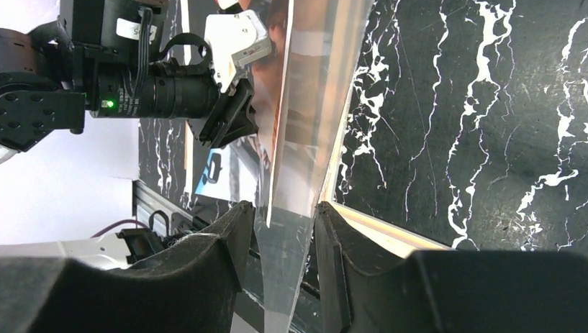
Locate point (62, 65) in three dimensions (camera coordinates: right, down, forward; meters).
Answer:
(-0.188, -0.082, 0.254)

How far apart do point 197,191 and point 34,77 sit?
1.173ft

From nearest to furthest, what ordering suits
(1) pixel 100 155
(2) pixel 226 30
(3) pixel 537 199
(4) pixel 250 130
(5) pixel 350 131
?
1. (3) pixel 537 199
2. (2) pixel 226 30
3. (5) pixel 350 131
4. (4) pixel 250 130
5. (1) pixel 100 155

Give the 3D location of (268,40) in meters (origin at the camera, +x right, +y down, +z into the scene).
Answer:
(-0.025, -0.122, 0.303)

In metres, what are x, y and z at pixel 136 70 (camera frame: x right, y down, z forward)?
(-0.138, -0.085, 0.274)

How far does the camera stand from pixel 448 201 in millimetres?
280

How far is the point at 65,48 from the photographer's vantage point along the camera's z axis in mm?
247

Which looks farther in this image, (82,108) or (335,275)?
(82,108)

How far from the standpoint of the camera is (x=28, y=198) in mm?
633

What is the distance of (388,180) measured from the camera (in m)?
0.32

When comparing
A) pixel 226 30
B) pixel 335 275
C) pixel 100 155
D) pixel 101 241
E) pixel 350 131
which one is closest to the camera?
pixel 335 275

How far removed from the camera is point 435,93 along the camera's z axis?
280 mm

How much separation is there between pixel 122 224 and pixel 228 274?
2.640ft

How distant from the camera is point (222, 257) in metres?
0.09

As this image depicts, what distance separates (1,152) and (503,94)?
15.51 inches

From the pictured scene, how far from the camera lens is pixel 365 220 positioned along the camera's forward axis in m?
0.34

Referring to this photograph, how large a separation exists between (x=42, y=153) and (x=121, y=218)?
0.747 feet

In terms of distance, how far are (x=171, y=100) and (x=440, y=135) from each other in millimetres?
259

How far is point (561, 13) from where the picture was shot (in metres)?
0.22

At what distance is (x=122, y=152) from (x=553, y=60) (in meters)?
0.79

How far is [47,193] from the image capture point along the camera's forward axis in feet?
2.15

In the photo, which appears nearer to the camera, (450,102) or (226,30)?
(450,102)

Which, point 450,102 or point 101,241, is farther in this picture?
point 101,241
